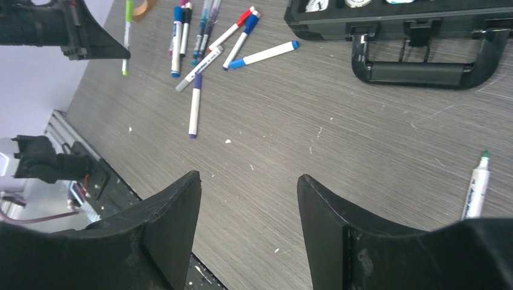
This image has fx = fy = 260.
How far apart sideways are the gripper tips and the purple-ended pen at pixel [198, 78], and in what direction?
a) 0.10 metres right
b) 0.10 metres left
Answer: b
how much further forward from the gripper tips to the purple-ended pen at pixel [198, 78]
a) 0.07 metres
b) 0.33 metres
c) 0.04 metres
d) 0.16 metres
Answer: b
